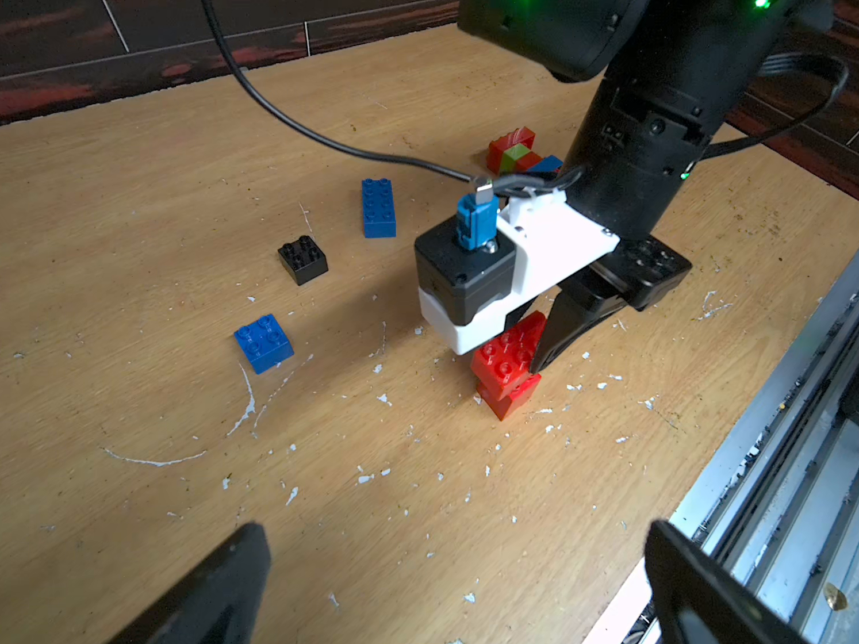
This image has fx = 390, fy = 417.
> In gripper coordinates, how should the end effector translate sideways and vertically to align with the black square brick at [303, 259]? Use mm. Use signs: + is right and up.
[-127, -24]
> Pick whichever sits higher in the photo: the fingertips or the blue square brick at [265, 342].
the blue square brick at [265, 342]
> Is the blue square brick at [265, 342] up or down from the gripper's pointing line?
down
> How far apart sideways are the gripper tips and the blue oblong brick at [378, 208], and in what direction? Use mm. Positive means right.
-68
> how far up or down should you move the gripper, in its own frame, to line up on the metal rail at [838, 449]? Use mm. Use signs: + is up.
-157
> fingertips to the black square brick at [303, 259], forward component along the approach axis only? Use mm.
269
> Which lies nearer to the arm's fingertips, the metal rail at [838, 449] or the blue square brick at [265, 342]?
blue square brick
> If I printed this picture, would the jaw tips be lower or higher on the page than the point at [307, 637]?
higher
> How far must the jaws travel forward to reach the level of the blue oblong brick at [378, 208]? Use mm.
339
